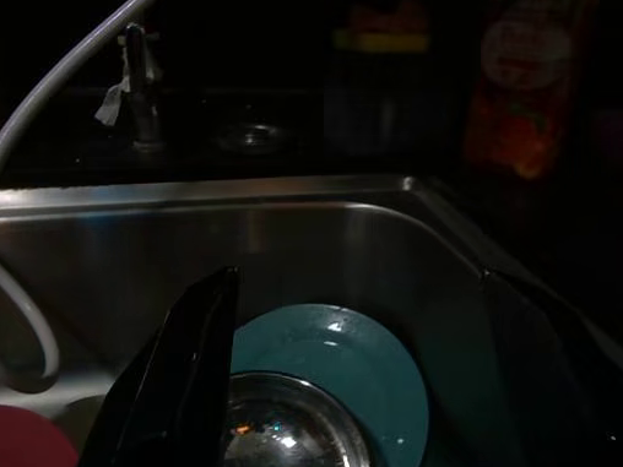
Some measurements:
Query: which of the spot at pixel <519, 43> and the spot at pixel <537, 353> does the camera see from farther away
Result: The spot at pixel <519, 43> is more distant.
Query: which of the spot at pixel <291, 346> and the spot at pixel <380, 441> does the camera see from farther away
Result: The spot at pixel <291, 346> is more distant.
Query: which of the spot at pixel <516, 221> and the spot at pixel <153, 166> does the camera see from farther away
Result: The spot at pixel <153, 166> is more distant.
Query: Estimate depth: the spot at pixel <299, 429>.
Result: That's 0.393 m.
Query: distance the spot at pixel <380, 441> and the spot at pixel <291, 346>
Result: 0.125 m or so.
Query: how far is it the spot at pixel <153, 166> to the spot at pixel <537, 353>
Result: Estimated: 0.421 m.
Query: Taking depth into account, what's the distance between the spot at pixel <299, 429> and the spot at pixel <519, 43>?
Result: Approximately 0.369 m.
